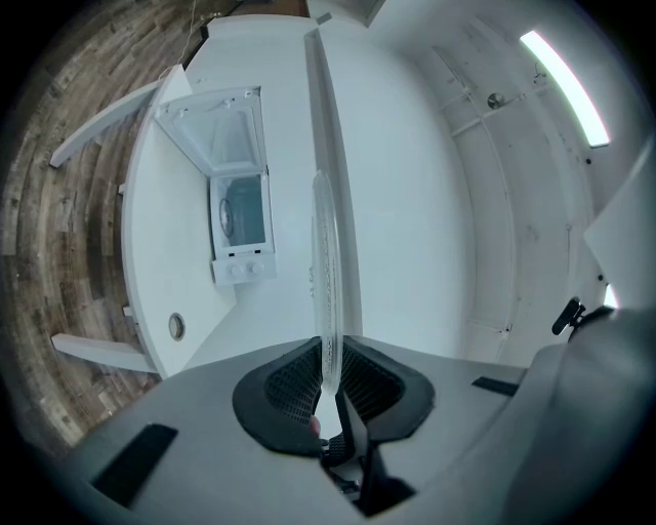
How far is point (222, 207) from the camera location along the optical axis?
0.567 m

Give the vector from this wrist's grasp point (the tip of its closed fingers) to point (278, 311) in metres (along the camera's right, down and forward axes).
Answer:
(-0.333, 0.264, 0.828)

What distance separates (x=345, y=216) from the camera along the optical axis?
3.309 feet

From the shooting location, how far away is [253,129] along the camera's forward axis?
319 mm

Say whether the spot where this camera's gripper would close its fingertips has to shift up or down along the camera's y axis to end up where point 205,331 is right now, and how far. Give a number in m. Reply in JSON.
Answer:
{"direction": "down", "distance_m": 0.175}

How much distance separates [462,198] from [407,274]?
1215 millimetres

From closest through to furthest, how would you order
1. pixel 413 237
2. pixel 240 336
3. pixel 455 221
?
pixel 240 336, pixel 413 237, pixel 455 221

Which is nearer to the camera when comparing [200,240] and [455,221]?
[200,240]

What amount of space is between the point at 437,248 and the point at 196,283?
5.102 feet

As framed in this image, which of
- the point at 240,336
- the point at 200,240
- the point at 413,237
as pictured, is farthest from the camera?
the point at 413,237

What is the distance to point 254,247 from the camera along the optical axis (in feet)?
1.878

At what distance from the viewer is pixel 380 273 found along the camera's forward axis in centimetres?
98.5

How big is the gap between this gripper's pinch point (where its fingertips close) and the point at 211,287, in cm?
61.0

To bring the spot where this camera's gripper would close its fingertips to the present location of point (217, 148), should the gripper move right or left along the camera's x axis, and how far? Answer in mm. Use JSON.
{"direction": "left", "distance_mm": 355}

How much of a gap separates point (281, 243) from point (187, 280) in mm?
620

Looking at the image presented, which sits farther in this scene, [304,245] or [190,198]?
[304,245]

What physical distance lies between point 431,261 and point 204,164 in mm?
1513

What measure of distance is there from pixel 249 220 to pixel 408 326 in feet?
4.202

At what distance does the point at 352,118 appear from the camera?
2.960ft

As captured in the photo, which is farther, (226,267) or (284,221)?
(284,221)

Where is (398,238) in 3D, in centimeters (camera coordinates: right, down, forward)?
(48.3, -16.2, 102.4)

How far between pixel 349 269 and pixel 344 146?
84.0cm

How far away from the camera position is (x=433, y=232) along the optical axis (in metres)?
1.145

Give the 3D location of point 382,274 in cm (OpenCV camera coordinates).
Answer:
(35.5, 8.4, 99.1)

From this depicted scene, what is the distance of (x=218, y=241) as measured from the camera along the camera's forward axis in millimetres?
533

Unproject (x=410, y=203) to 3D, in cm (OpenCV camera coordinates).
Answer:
(61.9, -44.3, 106.1)

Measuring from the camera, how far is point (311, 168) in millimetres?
984
